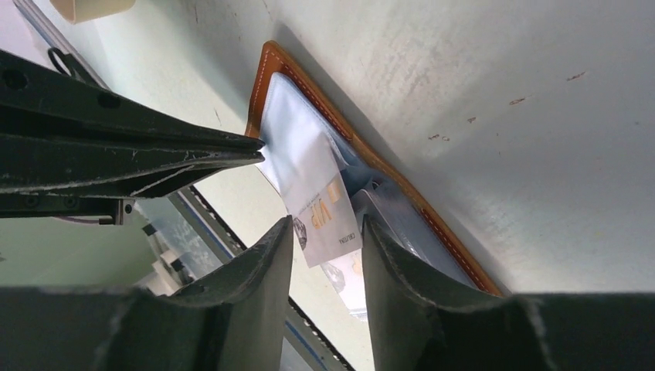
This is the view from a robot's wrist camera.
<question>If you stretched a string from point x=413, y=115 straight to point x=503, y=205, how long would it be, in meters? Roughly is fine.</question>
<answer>approx 0.05 meters</answer>
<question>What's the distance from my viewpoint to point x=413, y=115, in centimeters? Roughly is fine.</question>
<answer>Looks like 12 centimeters.</answer>
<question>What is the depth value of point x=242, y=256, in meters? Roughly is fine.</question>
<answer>About 0.10 meters.</answer>
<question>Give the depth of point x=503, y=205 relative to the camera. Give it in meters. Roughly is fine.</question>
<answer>The depth is 0.12 meters.</answer>
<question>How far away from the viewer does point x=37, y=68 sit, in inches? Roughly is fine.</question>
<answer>The depth is 5 inches.</answer>
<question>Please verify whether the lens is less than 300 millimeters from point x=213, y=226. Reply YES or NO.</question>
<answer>NO</answer>
